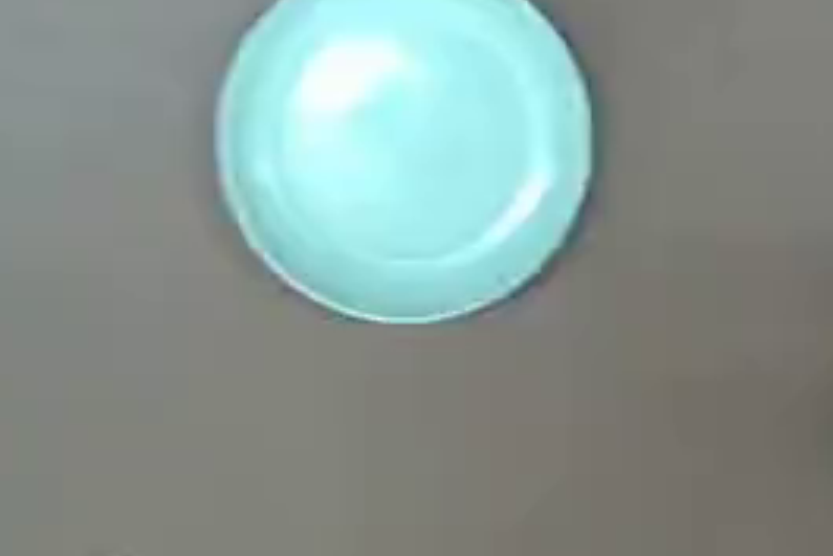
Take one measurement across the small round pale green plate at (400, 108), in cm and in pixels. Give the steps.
True size ≈ 20.1 cm
Opposite edges: (218, 139), (589, 139)
Size in pixels = 589 - 218 = 371 px
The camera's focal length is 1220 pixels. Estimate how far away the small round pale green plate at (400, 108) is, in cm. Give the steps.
Distance = focal length * true size / size in pixels = 1220 * 20.1 / 371 = 66.1 cm
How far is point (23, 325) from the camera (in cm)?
67.5
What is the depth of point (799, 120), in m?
0.694
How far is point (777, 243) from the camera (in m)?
0.697
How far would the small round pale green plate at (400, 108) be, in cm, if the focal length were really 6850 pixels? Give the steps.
Distance = focal length * true size / size in pixels = 6850 * 20.1 / 371 = 371.1 cm
